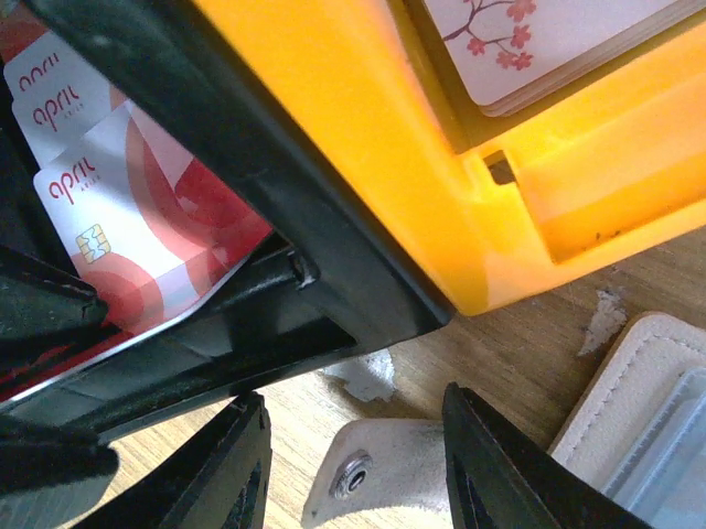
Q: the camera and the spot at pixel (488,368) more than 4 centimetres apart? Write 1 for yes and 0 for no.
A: 1
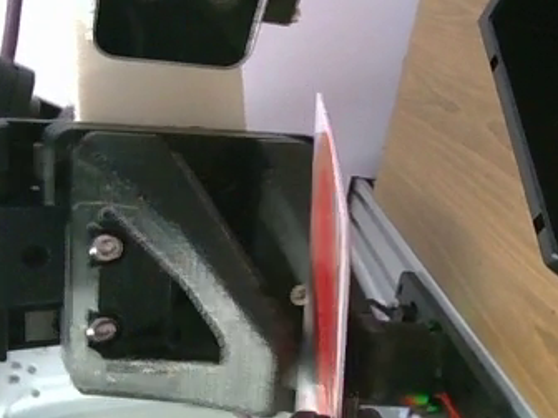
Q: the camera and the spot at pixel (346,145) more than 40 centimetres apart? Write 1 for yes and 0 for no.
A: 1
